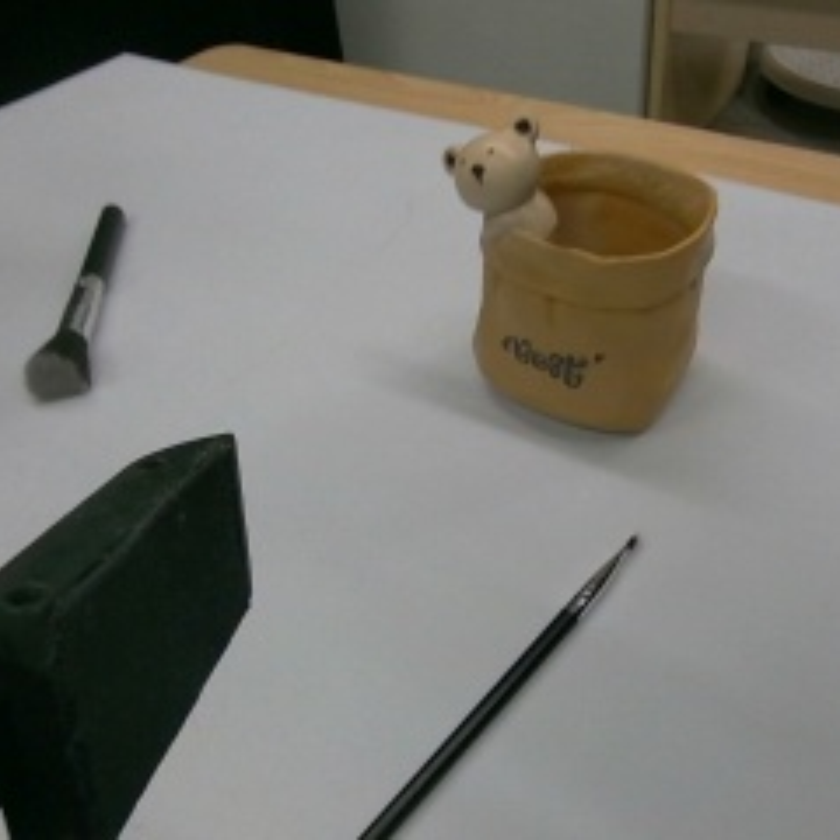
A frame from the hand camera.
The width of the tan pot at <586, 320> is 7 cm.
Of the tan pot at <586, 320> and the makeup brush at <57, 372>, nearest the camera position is the tan pot.
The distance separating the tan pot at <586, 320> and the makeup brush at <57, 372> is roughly 22 cm.
